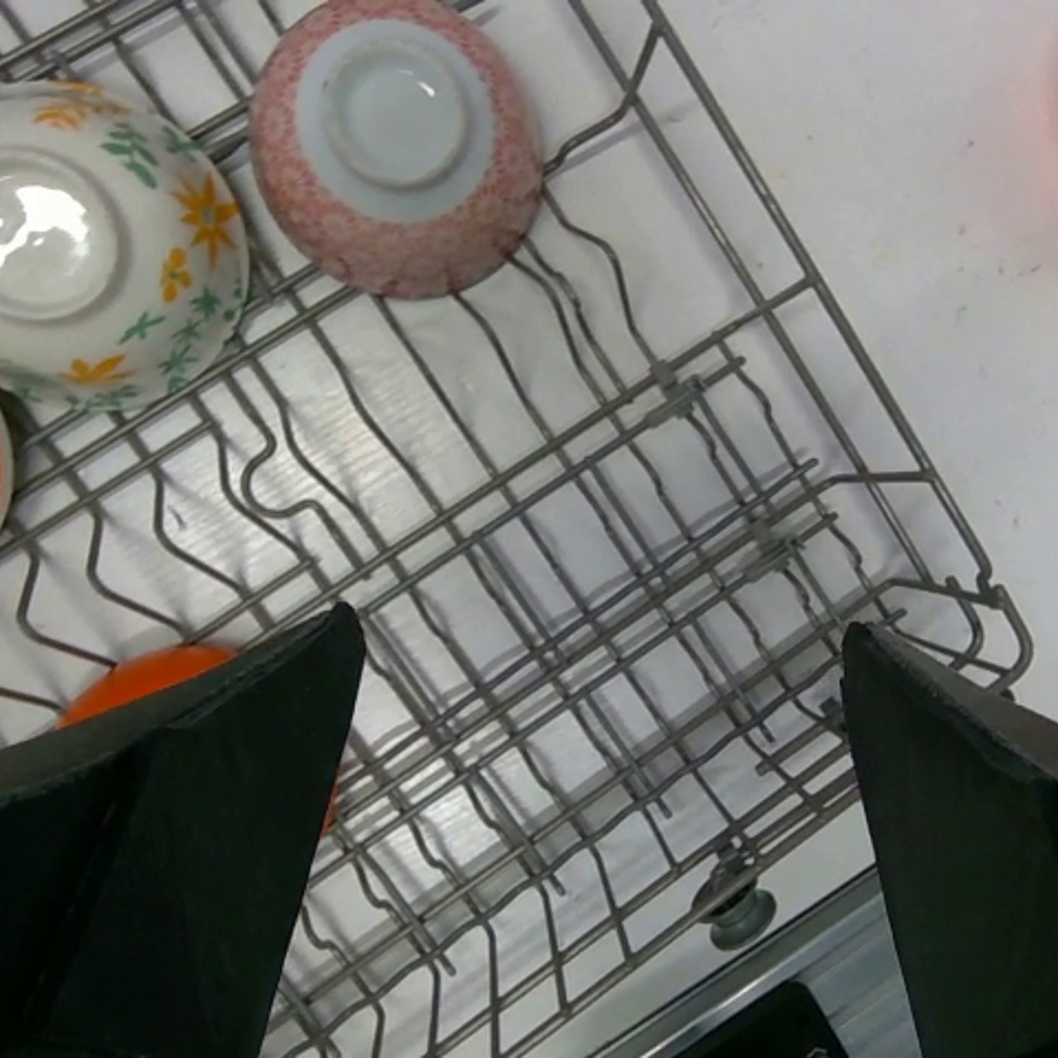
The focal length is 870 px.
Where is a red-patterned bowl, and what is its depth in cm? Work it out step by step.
Location: (395, 144)
Edge pixels: (252, 148), (538, 148)
Size in the image = 538 - 252 = 286 px
Real size ≈ 10.6 cm
Depth = focal length * real size / size in the image = 870 * 10.6 / 286 = 32.2 cm
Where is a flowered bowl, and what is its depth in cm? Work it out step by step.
Location: (91, 265)
Edge pixels: (89, 87), (89, 408)
Size in the image = 408 - 87 = 321 px
Real size ≈ 11.4 cm
Depth = focal length * real size / size in the image = 870 * 11.4 / 321 = 30.9 cm
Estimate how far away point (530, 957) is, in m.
0.395
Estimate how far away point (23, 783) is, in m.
0.074
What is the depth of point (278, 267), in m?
0.358
